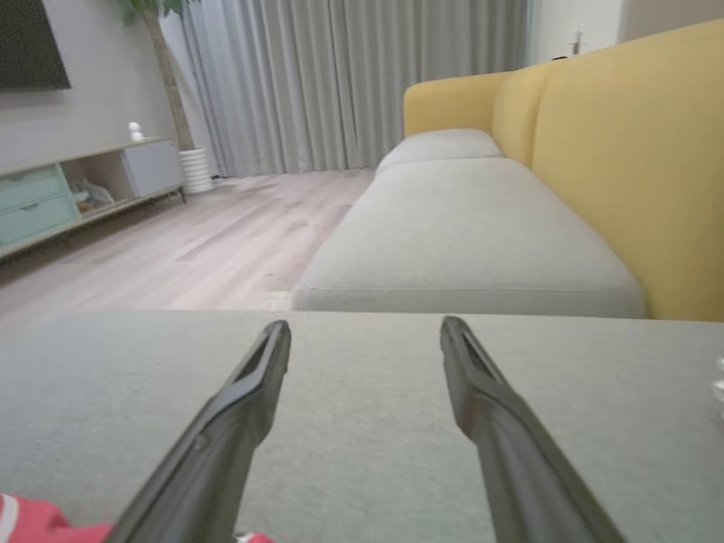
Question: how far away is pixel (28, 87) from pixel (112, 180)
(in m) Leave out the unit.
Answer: 0.63

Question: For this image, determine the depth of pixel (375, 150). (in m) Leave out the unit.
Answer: 3.66

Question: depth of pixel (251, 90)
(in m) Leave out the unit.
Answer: 3.63

